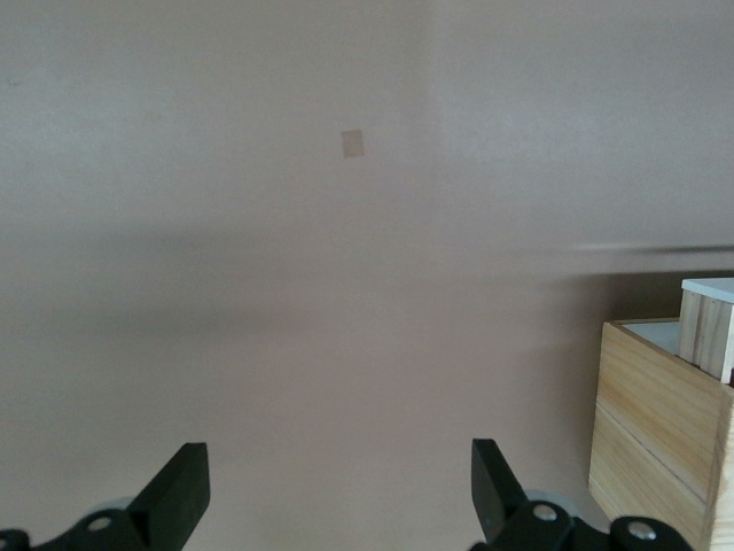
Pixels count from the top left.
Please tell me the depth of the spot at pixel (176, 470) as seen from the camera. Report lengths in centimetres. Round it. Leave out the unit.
13
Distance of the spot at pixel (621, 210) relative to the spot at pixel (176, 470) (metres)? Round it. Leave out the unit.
0.56
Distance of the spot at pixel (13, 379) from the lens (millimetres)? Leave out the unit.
558
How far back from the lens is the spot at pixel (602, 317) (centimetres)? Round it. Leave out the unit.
57
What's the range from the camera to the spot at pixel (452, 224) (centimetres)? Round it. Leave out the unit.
53
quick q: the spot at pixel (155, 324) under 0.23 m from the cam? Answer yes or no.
no
